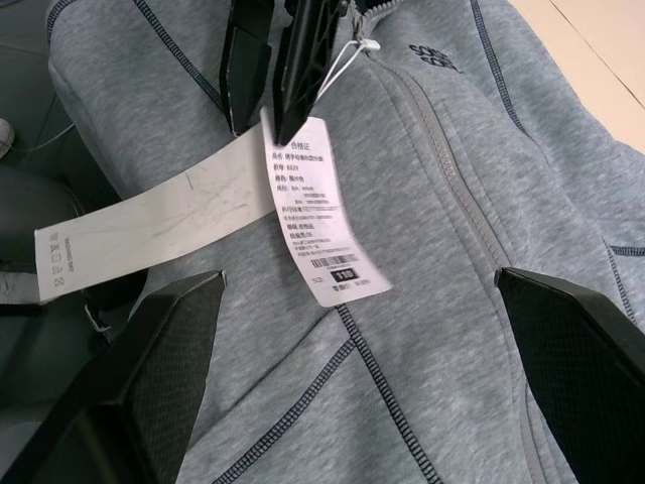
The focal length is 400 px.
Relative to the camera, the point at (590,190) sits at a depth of 251 mm.
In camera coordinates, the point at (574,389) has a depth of 70 mm.
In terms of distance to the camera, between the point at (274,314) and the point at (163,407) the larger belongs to the point at (274,314).
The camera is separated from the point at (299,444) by 180 mm.
